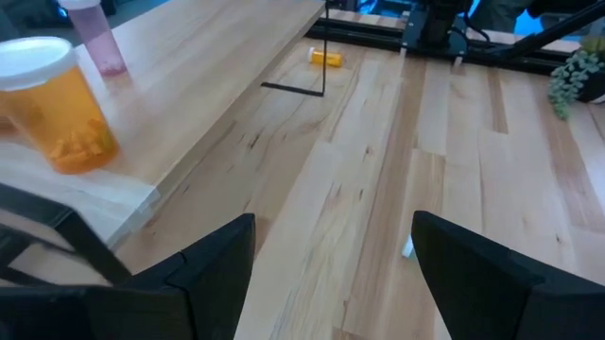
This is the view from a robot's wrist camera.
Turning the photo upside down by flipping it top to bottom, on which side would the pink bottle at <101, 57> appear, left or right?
Left
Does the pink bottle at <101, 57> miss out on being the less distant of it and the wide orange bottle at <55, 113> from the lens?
Yes
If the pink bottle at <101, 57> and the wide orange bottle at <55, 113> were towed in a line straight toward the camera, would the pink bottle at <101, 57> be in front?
No
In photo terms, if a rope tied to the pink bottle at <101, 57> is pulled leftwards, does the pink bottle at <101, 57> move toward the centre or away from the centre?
Away from the centre
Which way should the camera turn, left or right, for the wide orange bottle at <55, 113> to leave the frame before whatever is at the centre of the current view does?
Right
